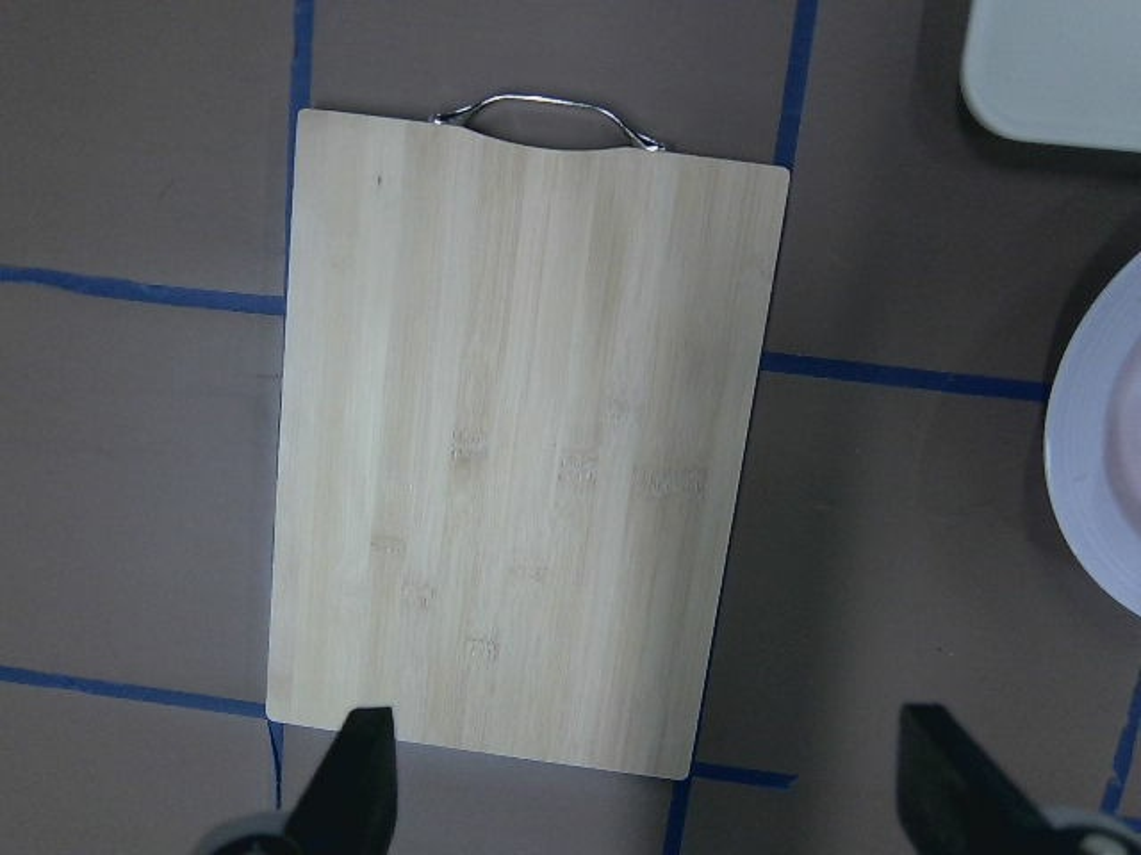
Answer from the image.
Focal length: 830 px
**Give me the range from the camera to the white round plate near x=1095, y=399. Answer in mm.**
392 mm

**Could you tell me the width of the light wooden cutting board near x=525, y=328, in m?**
0.24 m

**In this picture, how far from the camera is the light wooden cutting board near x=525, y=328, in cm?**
42 cm

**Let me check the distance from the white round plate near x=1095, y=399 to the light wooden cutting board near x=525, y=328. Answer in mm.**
277 mm

